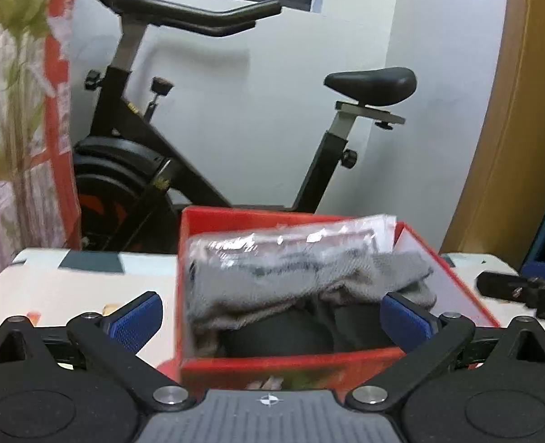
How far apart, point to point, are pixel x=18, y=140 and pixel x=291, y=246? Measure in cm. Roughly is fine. ~44 centimetres.
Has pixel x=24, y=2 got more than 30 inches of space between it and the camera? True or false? False.
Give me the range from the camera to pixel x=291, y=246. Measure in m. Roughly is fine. ~0.40 metres.
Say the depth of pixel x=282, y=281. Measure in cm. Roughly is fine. ~35 centimetres.
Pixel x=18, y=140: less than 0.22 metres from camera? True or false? False.
